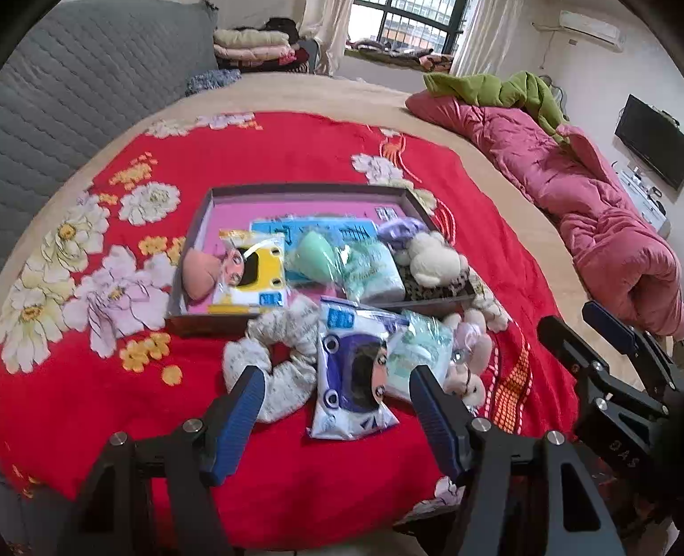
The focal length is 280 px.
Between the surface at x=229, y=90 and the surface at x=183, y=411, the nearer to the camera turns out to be the surface at x=183, y=411.
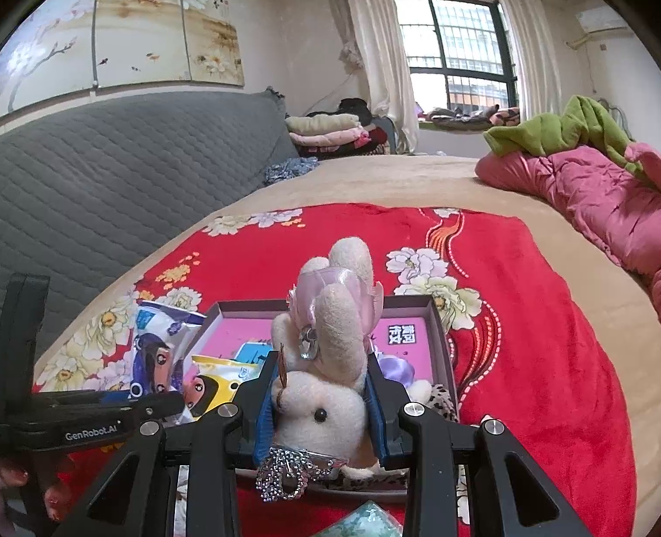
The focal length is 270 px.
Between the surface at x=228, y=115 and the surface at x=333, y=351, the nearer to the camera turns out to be the surface at x=333, y=351.
